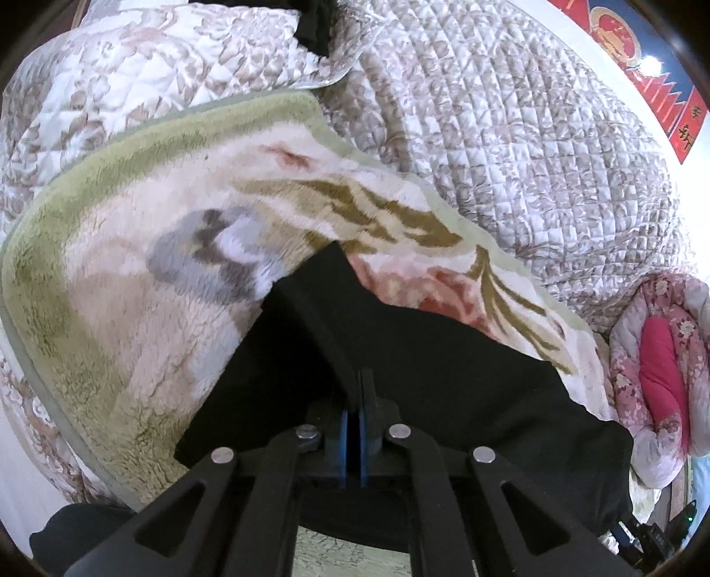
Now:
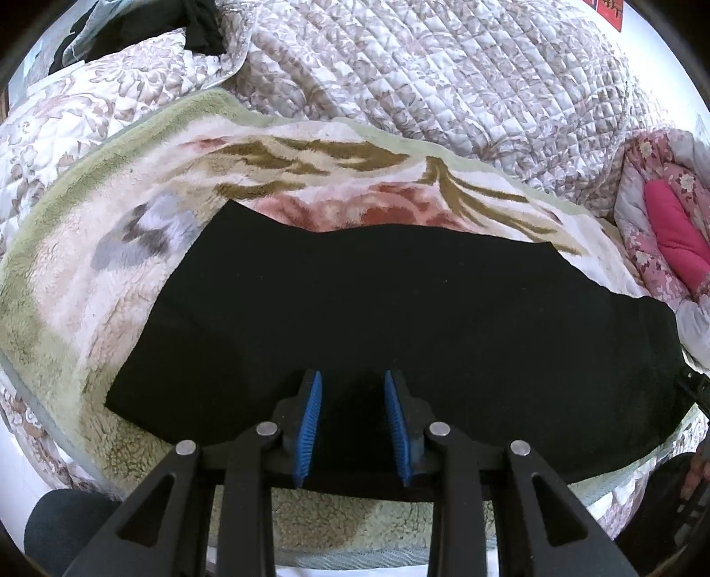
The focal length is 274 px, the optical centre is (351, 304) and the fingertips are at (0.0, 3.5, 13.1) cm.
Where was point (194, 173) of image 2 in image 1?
[282, 202]
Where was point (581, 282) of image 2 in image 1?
[564, 399]
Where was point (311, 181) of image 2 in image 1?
[382, 247]
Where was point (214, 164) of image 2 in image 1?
[305, 200]
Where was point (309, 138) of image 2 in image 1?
[389, 197]
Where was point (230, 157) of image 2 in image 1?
[321, 197]
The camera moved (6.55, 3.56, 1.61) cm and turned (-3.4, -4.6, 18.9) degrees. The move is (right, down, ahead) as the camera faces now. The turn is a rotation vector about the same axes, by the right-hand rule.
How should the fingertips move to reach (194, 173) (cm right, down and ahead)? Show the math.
Same point in image 1: (282, 202)
Lens distortion: too large to triangulate
Estimated depth: about 17.5 cm
Right of the camera: about -12.6 cm
Down from the camera: about -10.5 cm
Offset = (right, down, depth) - fingertips = (-12.6, -10.5, 17.5) - (0.0, 3.5, 13.1) = (-12.6, -14.0, 4.4) cm
Between the fingers? no
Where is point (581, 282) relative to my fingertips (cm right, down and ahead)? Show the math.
Same point in image 1: (564, 399)
Lens distortion: too large to triangulate
Estimated depth: about 19.7 cm
Right of the camera: about 22.4 cm
Down from the camera: about -2.1 cm
Offset = (right, down, depth) - fingertips = (22.4, -2.1, 19.7) - (0.0, 3.5, 13.1) = (22.4, -5.6, 6.6) cm
Between the fingers? no
